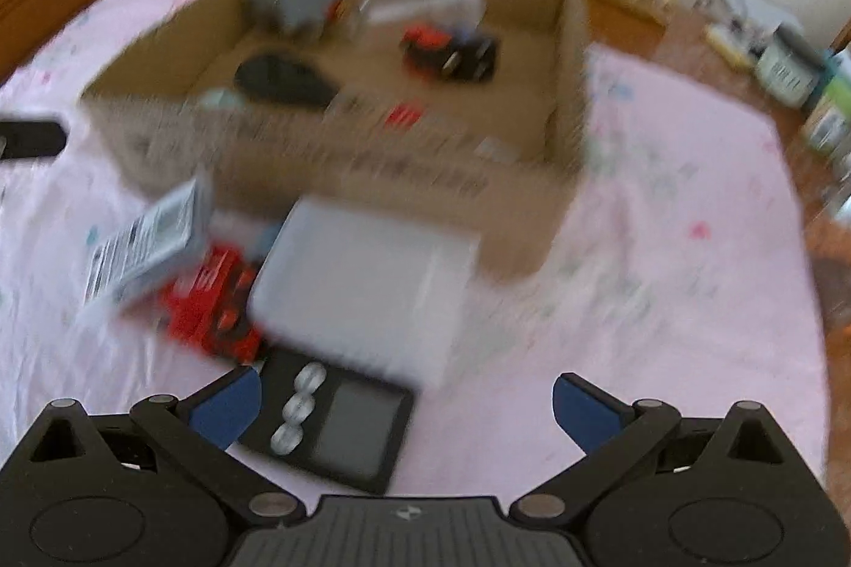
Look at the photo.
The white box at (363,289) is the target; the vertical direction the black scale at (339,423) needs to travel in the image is up.
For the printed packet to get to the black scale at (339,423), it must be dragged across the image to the right.
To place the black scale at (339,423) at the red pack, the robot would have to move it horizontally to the left in the image.
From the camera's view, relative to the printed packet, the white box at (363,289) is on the right.
